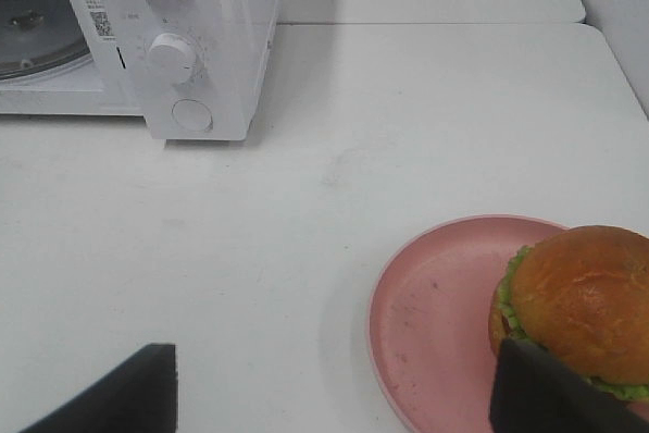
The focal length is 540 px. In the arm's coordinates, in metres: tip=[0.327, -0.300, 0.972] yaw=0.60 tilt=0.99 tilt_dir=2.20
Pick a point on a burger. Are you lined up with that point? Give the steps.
Burger: at (590, 306)
Spot straight below the gripper: below the picture
Offset right in the picture ~ 0.139 m
Offset up in the picture ~ 0.099 m
Picture right, in the arm's axes = (cos(yaw), sin(yaw)) = (cos(0.60), sin(0.60)) = (0.825, 0.565)
Picture up, in the arm's axes = (-sin(yaw), cos(yaw)) = (-0.565, 0.825)
Move = offset right * picture right + offset up * picture up = 0.139 * (0.825, 0.565) + 0.099 * (-0.565, 0.825) = (0.059, 0.160) m
New position = tip + move = (0.327, -0.300) + (0.059, 0.160) = (0.386, -0.140) m
Distance to move = sqrt(0.059**2 + 0.160**2) = 0.171 m
Lined up (within 0.02 m)? 0.171 >= 0.02, so no
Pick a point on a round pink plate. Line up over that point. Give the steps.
Round pink plate: at (433, 338)
Spot straight below the gripper: below the picture
Offset right in the picture ~ 0.067 m
Offset up in the picture ~ 0.123 m
Picture right, in the arm's axes = (cos(yaw), sin(yaw)) = (cos(0.60), sin(0.60)) = (0.825, 0.565)
Picture up, in the arm's axes = (-sin(yaw), cos(yaw)) = (-0.565, 0.825)
Move = offset right * picture right + offset up * picture up = 0.067 * (0.825, 0.565) + 0.123 * (-0.565, 0.825) = (-0.014, 0.139) m
New position = tip + move = (0.327, -0.300) + (-0.014, 0.139) = (0.313, -0.161) m
Distance to move = sqrt((-0.014)**2 + 0.139**2) = 0.140 m
Lined up to begin with (within 0.02 m)? 0.140 >= 0.02, so no
